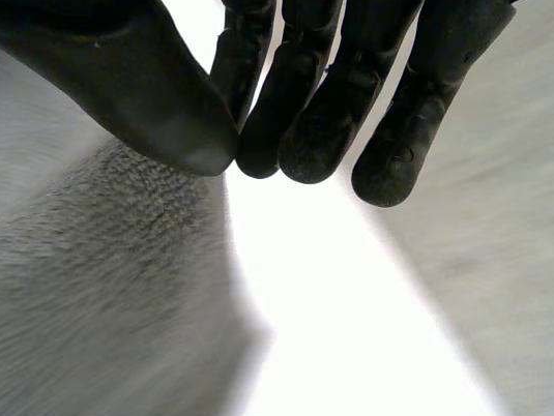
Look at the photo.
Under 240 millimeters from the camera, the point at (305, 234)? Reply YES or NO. NO
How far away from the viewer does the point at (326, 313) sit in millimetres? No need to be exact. 421
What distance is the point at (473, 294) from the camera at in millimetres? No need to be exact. 542
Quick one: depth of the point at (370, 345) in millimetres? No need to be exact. 435
